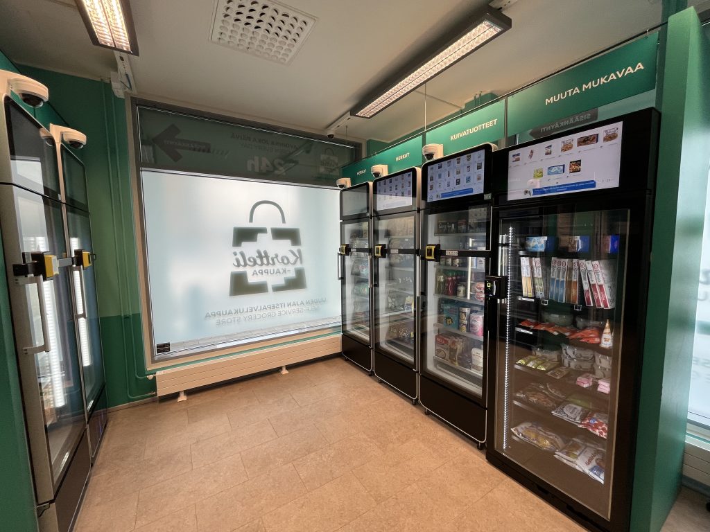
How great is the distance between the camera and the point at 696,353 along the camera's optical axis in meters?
2.15

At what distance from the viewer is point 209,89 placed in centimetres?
304

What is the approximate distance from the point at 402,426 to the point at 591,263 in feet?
6.68

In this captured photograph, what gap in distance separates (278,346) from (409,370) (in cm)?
180

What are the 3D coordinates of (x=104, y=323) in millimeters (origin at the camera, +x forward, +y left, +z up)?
(2953, 2579, -589)

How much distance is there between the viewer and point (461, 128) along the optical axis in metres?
2.55

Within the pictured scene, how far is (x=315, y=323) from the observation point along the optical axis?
4312mm

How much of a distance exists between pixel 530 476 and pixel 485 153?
2.29 metres

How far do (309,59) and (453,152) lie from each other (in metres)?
1.52

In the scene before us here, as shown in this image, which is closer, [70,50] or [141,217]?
[70,50]

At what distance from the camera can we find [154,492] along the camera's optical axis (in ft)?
6.65

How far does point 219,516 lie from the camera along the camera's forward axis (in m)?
1.83

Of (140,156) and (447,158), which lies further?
(140,156)

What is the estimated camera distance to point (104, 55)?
2500 millimetres

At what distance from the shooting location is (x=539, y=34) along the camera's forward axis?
7.55 feet

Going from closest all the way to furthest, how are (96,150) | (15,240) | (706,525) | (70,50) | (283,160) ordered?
(15,240) → (706,525) → (70,50) → (96,150) → (283,160)

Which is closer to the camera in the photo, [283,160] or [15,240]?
[15,240]

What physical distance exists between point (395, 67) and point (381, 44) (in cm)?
38

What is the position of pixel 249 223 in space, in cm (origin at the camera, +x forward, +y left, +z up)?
(377, 138, 56)

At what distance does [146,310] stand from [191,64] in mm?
2524

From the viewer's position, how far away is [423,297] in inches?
111

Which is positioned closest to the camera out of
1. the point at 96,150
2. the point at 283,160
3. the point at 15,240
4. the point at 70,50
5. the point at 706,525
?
the point at 15,240

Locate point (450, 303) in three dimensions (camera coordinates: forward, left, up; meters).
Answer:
(2.88, -0.96, -0.37)
